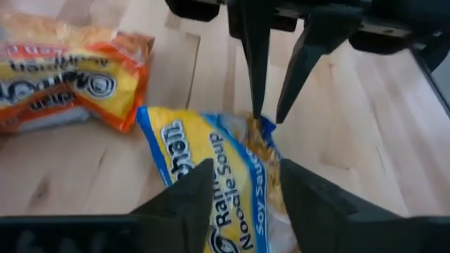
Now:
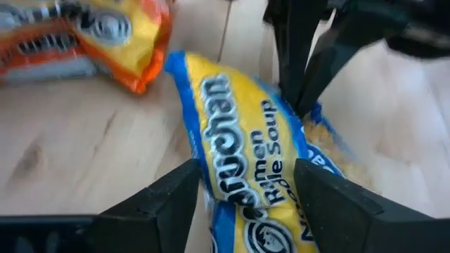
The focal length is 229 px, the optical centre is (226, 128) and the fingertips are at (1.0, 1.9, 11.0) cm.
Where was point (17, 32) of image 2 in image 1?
[30, 97]
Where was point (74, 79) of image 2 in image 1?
[72, 124]
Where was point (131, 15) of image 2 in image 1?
[115, 74]
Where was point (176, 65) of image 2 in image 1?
[142, 118]
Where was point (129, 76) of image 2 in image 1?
[116, 120]
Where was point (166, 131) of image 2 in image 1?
[147, 163]
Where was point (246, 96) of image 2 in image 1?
[197, 134]
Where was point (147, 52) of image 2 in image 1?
[129, 100]
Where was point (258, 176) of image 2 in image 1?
[215, 195]
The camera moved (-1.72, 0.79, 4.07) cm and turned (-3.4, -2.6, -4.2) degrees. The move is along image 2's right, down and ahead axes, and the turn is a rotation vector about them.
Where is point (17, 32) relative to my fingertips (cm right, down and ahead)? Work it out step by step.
In image 1: (30, 97)
Lens distortion: small
Corrected for the turn = (30, 97) rotated by (3.4, 2.6, 4.2) degrees = (48, 71)
Parallax in y = 71 − 32 = 39 px
Pixels from centre = 71 − 128 = -57 px
Depth = (focal length × move down − pixels from centre × move ahead) / parallax = (229 × 0.79 − (-57) × 4.07) / 39 = (180.91 − (-231.99)) / 39 = 412.9 / 39 = 10.6 cm
Right of the camera = (x − centre x) × depth / focal length = (17 − 226) × 10.6 / 229 = -9.7 cm
Down from the camera = (y − centre y) × depth / focal length = (32 − 128) × 10.6 / 229 = -4.4 cm
Offset = (right, down, depth) − fingertips = (-9.7, -4.4, 10.6) − (1.0, 1.9, 11.0) = (-10.7, -6.3, -0.4) cm
Would closing now pinch that exact spot? no
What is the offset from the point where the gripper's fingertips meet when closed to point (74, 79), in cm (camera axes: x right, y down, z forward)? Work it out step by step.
In image 1: (72, 124)
Lens distortion: small
Corrected for the turn = (72, 124) rotated by (3.4, 2.6, 4.2) degrees = (87, 100)
Parallax in y = 100 − 79 = 21 px
Pixels from centre = 100 − 128 = -28 px
Depth = (focal length × move down − pixels from centre × move ahead) / parallax = (229 × 0.79 − (-28) × 4.07) / 21 = (180.91 − (-113.96)) / 21 = 294.87 / 21 = 14.0 cm
Right of the camera ≈ -9.5 cm
Down from the camera ≈ -3.0 cm
Offset = (right, down, depth) − fingertips = (-9.5, -3.0, 14.0) − (1.0, 1.9, 11.0) = (-10.5, -4.9, 3.0) cm
Would closing now pinch that exact spot? no
